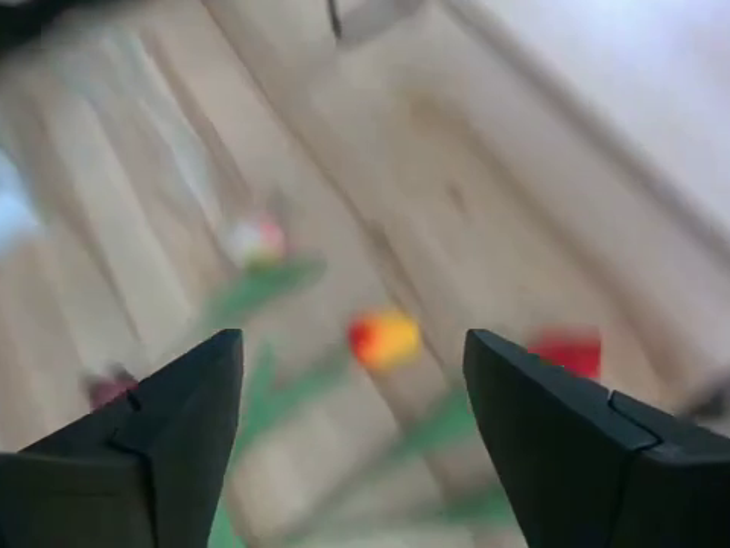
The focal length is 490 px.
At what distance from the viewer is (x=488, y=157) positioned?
39.5cm

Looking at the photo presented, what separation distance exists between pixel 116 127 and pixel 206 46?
113 millimetres

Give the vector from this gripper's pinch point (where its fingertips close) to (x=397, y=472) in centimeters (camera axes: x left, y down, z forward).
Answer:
(-2.1, 11.3, 21.8)

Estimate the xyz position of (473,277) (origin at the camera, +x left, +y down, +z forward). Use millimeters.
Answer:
(-77, 3, 364)

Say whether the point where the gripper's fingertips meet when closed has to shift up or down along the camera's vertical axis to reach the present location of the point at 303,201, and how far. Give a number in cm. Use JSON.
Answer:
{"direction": "up", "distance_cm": 7.5}

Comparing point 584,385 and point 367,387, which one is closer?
point 584,385

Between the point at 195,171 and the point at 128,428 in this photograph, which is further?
the point at 195,171

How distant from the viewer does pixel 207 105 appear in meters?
0.43

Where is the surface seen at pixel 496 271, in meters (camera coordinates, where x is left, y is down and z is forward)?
(-0.093, -0.002, 0.365)

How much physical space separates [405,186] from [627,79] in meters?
0.20

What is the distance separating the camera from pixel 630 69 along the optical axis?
0.41 m

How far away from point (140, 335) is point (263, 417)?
114 millimetres

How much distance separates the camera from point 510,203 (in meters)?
0.38

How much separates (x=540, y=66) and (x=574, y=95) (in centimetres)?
3.8

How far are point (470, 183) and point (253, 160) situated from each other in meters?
0.18

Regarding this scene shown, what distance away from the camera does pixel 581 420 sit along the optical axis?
0.07 m

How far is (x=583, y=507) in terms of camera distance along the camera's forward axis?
0.07m

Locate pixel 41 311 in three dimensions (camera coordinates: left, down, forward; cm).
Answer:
(25.7, 3.0, 36.8)

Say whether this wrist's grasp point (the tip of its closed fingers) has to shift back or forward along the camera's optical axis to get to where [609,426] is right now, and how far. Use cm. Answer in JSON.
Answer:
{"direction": "back", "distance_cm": 4.2}

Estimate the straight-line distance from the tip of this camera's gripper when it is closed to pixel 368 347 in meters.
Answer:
0.22

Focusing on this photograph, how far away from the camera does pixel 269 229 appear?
35.6 centimetres

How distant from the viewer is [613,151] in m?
0.39

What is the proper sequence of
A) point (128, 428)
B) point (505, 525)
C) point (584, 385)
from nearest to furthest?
point (128, 428), point (584, 385), point (505, 525)

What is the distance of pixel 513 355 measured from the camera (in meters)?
0.09

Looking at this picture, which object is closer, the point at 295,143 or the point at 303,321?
the point at 303,321

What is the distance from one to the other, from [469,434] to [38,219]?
0.38 metres

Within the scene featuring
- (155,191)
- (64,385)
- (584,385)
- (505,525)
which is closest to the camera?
(584,385)
